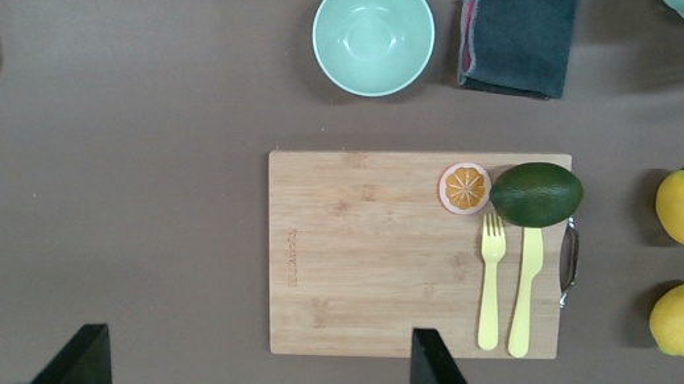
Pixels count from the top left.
Is 0.7 m more than the distance from the fingertips to the wooden board at [375, 257]? Reply YES or NO.
=> YES
